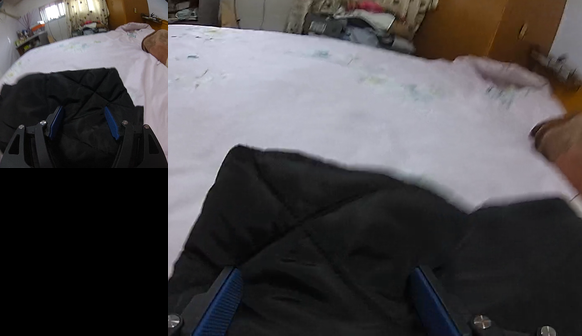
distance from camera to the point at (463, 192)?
375 mm
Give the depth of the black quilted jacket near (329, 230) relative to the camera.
135 mm
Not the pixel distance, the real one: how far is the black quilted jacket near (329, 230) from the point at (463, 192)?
290 mm
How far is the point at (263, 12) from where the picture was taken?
1388 mm
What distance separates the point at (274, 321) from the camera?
100 mm
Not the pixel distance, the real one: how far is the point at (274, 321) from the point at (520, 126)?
1017 mm
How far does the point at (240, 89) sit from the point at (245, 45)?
326 mm
